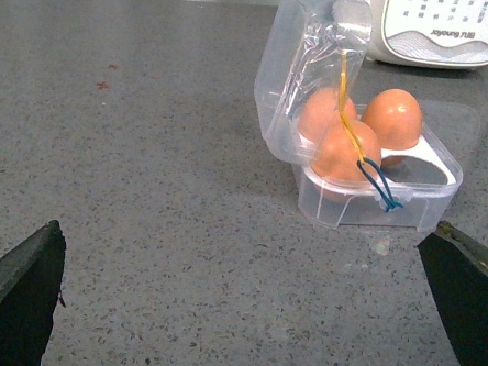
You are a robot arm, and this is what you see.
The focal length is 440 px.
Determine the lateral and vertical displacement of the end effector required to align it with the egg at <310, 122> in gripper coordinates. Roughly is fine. You'd move 5 cm right and 5 cm down.
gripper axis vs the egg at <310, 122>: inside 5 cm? No
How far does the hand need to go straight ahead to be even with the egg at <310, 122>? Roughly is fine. About 15 cm, forward only.
